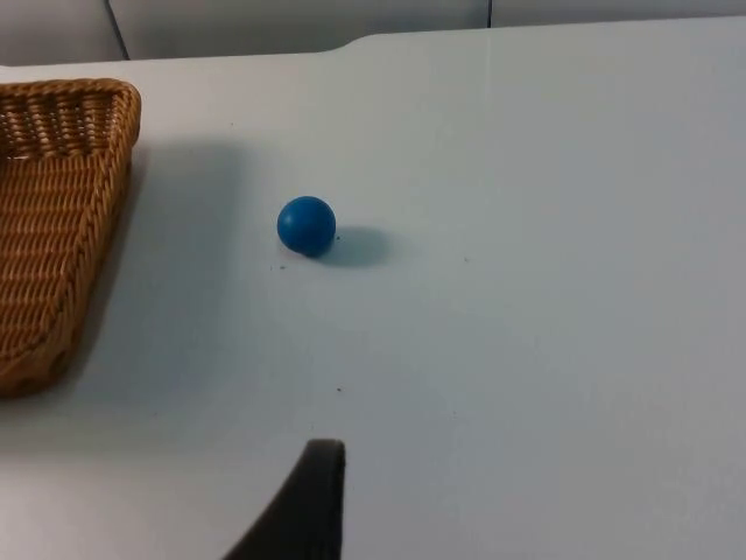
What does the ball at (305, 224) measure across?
about 4.4 centimetres
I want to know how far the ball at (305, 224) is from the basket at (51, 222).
about 21.6 centimetres
